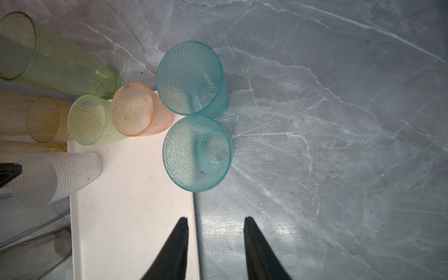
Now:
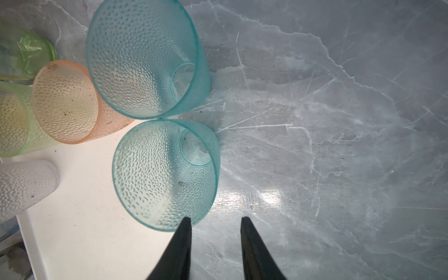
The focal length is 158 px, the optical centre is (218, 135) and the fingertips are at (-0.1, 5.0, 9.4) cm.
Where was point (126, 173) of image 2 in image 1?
[169, 152]
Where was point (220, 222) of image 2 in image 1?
[231, 216]
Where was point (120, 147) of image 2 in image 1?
[169, 133]
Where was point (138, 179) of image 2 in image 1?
[175, 160]
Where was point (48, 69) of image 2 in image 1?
[124, 88]
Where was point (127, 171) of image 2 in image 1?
[170, 152]
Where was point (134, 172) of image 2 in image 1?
[173, 155]
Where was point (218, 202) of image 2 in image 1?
[230, 198]
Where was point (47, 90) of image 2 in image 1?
[119, 101]
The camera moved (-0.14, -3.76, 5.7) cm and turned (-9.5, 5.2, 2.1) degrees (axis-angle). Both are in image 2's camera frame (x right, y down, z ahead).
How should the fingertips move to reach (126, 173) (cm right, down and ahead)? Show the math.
In image 1: (169, 152)
Lens distortion: small
Corrected for the turn = (169, 152) rotated by (9.5, -5.2, -2.1) degrees = (153, 128)
Parallax in y = 128 − 173 = -45 px
Pixels from centre = 128 − 135 = -7 px
Depth = (focal length × move down − pixels from centre × move ahead) / parallax = (158 × (-3.76) − (-7) × 5.7) / (-45) = (-594.08 − (-39.9)) / (-45) = -554.18 / (-45) = 12.3 cm
Right of the camera ≈ -7.2 cm
Down from the camera ≈ 2.7 cm
Offset = (right, down, depth) − fingertips = (-7.2, 2.7, 12.3) − (-0.1, 5.0, 9.4) = (-7.1, -2.3, 2.9) cm
Is that point where the fingertips would close? no
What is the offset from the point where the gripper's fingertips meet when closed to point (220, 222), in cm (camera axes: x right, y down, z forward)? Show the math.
In image 1: (231, 216)
Lens distortion: small
Corrected for the turn = (231, 216) rotated by (9.5, -5.2, -2.1) degrees = (219, 185)
Parallax in y = 185 − 222 = -37 px
Pixels from centre = 185 − 135 = 50 px
Depth = (focal length × move down − pixels from centre × move ahead) / parallax = (158 × (-3.76) − 50 × 5.7) / (-37) = (-594.08 − 285) / (-37) = -879.08 / (-37) = 23.8 cm
Right of the camera ≈ 0.2 cm
Down from the camera ≈ 12.3 cm
Offset = (right, down, depth) − fingertips = (0.2, 12.3, 23.8) − (-0.1, 5.0, 9.4) = (0.3, 7.3, 14.4) cm
Is that point where the fingertips would close? no
